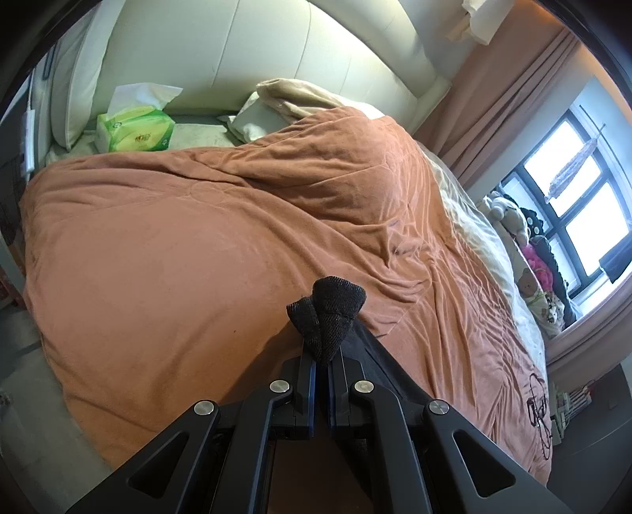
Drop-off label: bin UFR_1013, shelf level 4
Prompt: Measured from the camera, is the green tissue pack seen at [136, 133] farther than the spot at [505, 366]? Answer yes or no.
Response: No

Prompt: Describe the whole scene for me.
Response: A bedroom is seen at a tilt, with a black gripper holding a piece of dark fabric over a bed with rumpled covers. The bed has a pale padded headboard, and a pack of tissues sits near it. On the right are a bright window, long curtains and some soft toys.

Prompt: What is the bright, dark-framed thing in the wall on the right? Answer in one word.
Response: Window

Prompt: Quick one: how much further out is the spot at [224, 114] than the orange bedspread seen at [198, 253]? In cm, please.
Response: 22.2

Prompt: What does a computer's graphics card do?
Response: It does the calculations needed to draw images and video on the screen.

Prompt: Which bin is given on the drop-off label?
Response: Bin UFR_1013

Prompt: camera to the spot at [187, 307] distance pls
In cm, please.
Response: 22.1

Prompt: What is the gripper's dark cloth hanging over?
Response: The dark cloth is hanging over the bed.

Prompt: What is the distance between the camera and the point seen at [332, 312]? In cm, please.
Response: 9.5

